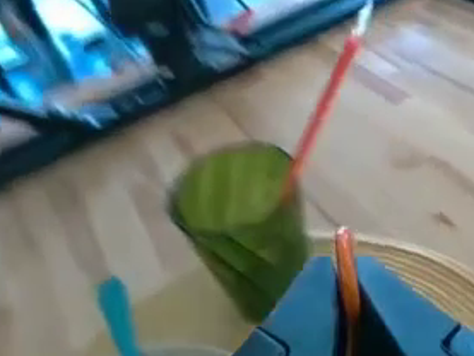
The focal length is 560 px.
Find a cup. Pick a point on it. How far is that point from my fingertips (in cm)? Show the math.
Where the fingertips would meet: pixel (354, 286), depth ≈ 10.9 cm
Cup: pixel (259, 221), depth ≈ 33.2 cm
Ahead = object depth - fingertip depth = 33.2 - 10.9 = 22.3 cm
Right of the fingertips ≈ -3.5 cm
Down from the fingertips ≈ -0.1 cm
Straight-line distance = sqrt(ahead^2 + right^2 + down^2) = sqrt(22.3^2 + (-3.5)^2 + (-0.1)^2) = 22.6 cm
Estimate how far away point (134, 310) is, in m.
0.453
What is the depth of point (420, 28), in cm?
69.5
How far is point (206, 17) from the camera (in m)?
0.678
